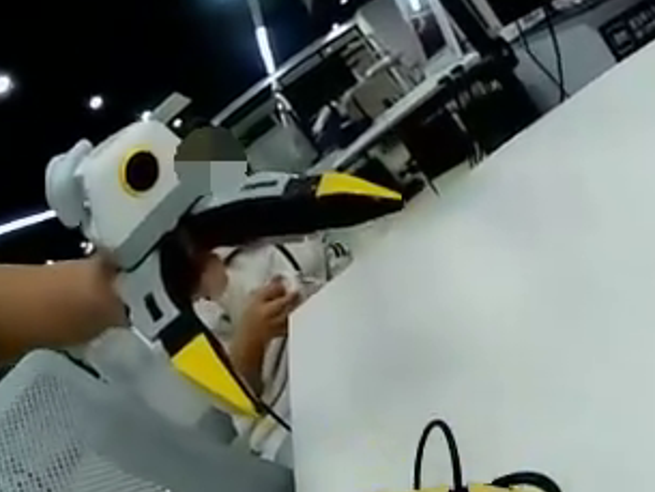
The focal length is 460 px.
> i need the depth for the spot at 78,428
8.7 inches
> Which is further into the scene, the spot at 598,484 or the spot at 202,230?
The spot at 202,230
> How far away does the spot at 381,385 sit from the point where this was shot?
11.0 inches
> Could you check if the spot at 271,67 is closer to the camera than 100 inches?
Nope
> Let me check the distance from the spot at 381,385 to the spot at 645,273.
6.8 inches
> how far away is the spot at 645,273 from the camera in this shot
7.2 inches
